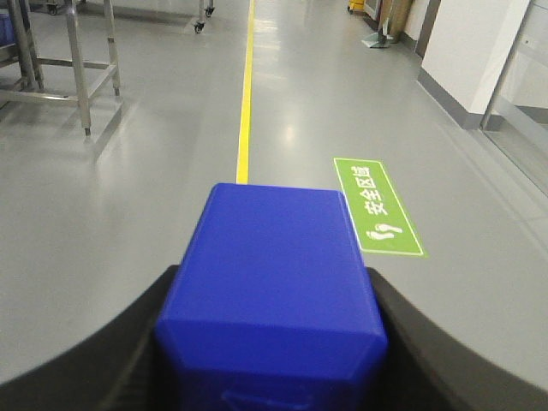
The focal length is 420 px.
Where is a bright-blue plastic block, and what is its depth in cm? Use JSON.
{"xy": [269, 324], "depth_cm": 8.4}
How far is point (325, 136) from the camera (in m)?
2.500
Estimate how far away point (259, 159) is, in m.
2.181
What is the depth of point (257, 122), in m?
2.559
